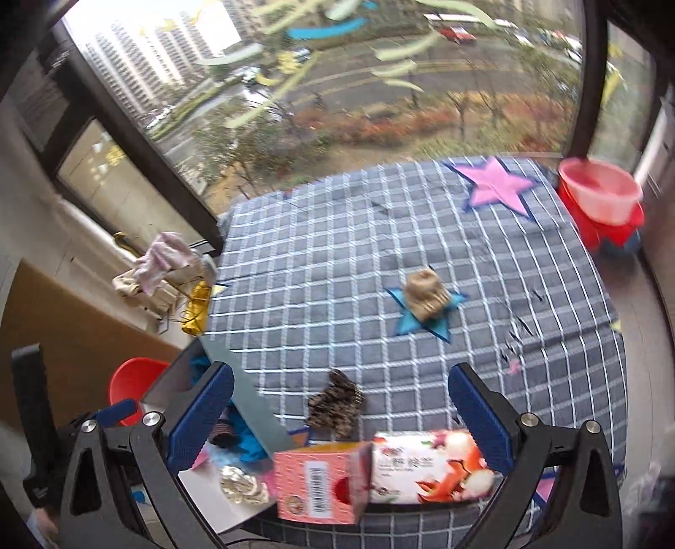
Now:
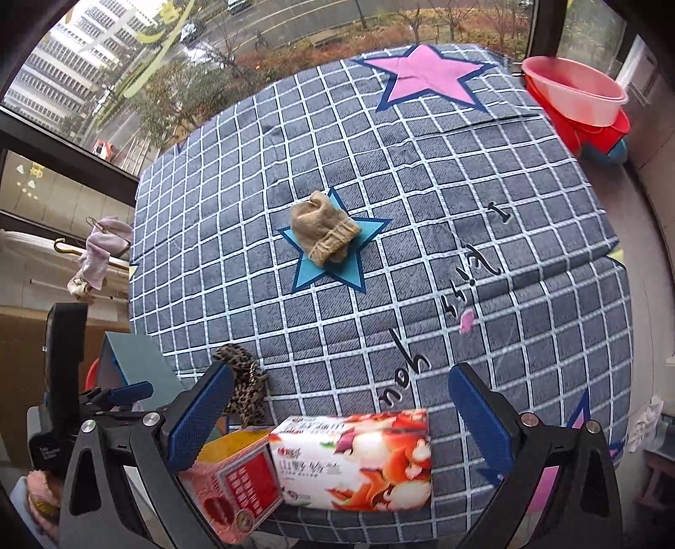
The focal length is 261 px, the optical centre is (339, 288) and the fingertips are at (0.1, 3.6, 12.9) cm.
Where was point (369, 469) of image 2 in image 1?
[455, 460]
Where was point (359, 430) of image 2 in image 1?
[448, 432]
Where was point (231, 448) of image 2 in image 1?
[341, 448]
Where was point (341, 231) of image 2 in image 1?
[442, 298]
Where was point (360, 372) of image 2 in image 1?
[440, 399]
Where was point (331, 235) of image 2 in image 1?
[437, 300]
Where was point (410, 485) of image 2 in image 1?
[481, 474]
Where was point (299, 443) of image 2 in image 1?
[402, 443]
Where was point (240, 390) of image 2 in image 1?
[341, 406]
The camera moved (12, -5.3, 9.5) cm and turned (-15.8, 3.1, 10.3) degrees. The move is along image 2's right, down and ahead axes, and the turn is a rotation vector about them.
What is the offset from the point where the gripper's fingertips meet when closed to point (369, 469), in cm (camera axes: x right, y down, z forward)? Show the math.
Match in image 1: (455, 460)
Lens distortion: too large to triangulate
Depth ≈ 18.4 cm
Right of the camera ≈ 2.6 cm
Down from the camera ≈ 15.5 cm
From the fingertips = (right, down, depth) - fingertips = (2.6, 15.5, 18.4) - (0.1, 3.6, 12.9) = (2.5, 11.9, 5.5) cm
Between the fingers? no
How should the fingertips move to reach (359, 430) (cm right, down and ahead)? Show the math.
Match in image 1: (448, 432)
Lens distortion: too large to triangulate
Depth ≈ 20.8 cm
Right of the camera ≈ 1.8 cm
Down from the camera ≈ 12.6 cm
From the fingertips = (right, down, depth) - fingertips = (1.8, 12.6, 20.8) - (0.1, 3.6, 12.9) = (1.7, 9.0, 7.9) cm
Between the fingers? no
